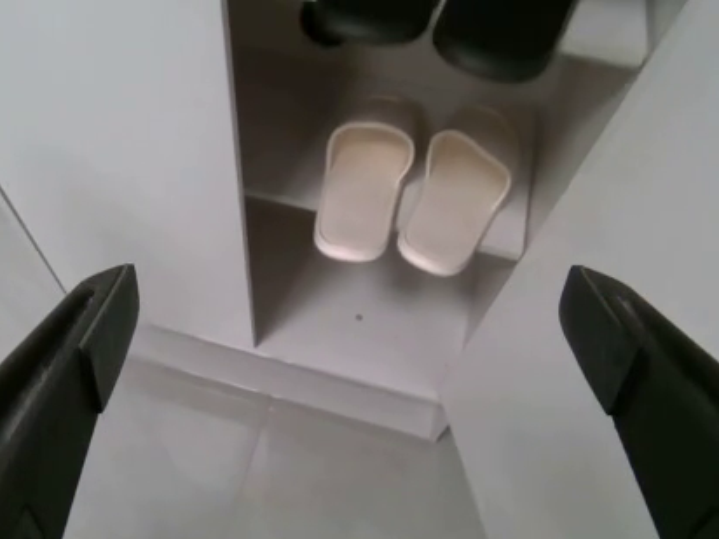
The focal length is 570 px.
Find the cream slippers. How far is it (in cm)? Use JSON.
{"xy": [360, 192], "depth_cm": 63.7}
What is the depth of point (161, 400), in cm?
93.6
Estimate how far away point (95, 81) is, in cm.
45.5
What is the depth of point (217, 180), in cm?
52.3
